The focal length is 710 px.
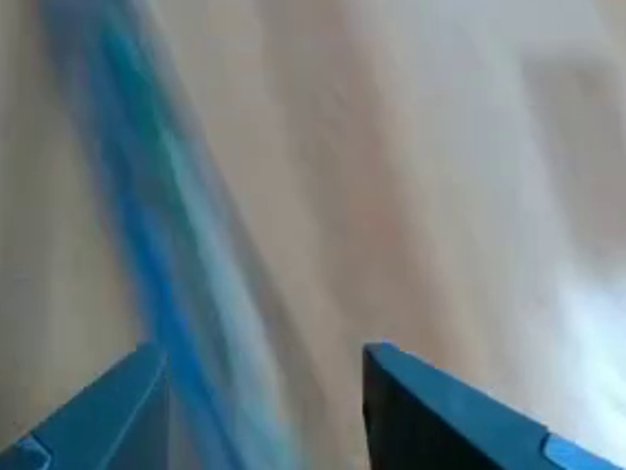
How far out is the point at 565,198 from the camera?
22.1 cm

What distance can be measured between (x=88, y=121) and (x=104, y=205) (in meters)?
0.02

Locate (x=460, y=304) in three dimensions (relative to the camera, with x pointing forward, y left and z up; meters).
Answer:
(0.189, -0.037, -0.018)

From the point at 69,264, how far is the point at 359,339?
7.0 cm

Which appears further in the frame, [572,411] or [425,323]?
[572,411]

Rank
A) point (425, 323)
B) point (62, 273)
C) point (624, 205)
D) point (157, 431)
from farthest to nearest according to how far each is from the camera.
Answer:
point (624, 205), point (425, 323), point (62, 273), point (157, 431)

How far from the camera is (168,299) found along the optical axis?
0.15 meters

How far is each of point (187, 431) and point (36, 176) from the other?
6.0 cm

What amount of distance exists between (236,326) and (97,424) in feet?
0.27

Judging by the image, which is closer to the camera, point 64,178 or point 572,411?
point 64,178

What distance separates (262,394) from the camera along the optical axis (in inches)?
6.01

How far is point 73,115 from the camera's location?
0.14 m

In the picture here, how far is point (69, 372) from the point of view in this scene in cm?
13.1

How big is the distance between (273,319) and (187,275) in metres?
0.02

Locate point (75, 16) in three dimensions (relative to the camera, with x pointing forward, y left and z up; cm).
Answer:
(14.9, 5.1, 4.7)

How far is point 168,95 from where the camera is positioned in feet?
0.51

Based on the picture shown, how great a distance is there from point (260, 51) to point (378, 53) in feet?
0.12

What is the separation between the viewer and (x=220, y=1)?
0.17 metres

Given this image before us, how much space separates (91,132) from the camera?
145 mm

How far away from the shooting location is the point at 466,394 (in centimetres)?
9.0

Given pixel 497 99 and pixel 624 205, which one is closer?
pixel 497 99

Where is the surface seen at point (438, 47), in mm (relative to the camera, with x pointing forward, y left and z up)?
(207, -34, 52)

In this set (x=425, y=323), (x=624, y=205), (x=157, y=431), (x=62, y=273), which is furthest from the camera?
(x=624, y=205)
